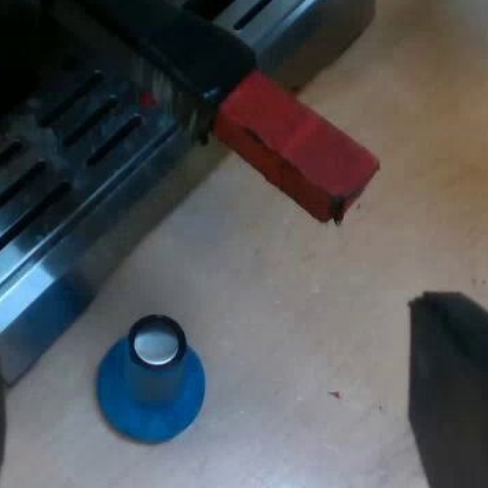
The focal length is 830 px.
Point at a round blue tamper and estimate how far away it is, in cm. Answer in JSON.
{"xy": [150, 377], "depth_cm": 33.8}
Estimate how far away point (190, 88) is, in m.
0.24
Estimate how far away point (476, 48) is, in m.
0.51
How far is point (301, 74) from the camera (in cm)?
46.4
